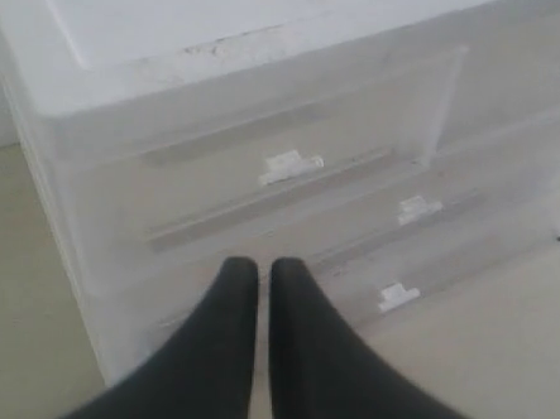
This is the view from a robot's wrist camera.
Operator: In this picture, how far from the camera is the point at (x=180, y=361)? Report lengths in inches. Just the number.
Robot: 3.1
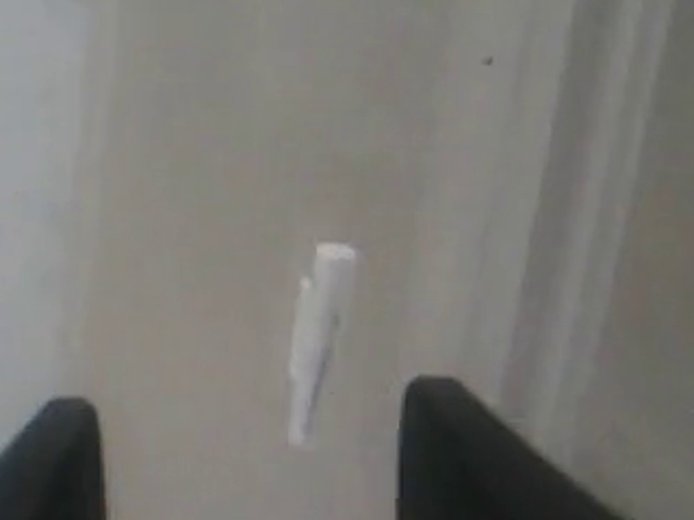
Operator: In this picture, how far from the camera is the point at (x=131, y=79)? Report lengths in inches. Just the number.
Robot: 6.0
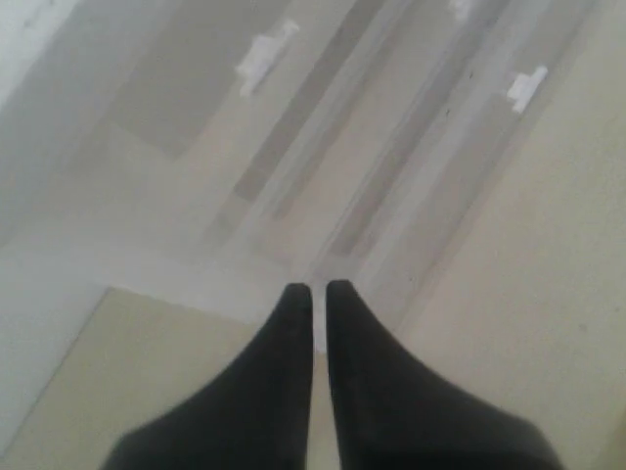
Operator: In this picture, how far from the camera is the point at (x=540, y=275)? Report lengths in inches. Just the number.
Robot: 10.1
